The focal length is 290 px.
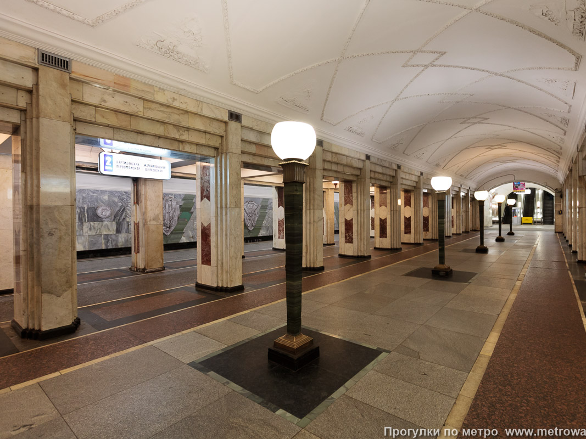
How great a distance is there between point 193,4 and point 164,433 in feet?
17.3

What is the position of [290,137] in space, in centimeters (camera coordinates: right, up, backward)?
(-2, 85, -302)

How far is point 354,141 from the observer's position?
1016cm

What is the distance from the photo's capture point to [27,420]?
2.40 m

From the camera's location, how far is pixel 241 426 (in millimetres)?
2171

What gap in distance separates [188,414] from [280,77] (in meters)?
6.14

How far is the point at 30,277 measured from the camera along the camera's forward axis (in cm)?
424

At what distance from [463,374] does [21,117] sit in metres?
6.40

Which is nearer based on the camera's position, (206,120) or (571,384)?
(571,384)

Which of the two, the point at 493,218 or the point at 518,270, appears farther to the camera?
the point at 493,218

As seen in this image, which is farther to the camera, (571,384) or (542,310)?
(542,310)

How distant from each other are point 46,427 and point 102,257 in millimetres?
12144

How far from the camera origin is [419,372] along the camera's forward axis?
280 cm

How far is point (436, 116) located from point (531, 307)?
761 centimetres

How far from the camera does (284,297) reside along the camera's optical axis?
579 cm

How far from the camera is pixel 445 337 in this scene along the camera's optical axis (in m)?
3.58

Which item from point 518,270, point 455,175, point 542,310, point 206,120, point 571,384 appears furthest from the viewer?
point 455,175

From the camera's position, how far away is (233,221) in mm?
6500

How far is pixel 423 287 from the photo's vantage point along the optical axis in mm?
6140

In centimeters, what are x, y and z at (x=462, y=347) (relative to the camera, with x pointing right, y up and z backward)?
(199, -150, -330)

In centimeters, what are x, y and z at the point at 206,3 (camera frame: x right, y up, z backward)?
(-128, 322, -441)

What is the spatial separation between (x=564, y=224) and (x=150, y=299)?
25.1m

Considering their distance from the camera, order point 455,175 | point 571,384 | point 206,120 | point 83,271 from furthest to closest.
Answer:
point 455,175
point 83,271
point 206,120
point 571,384
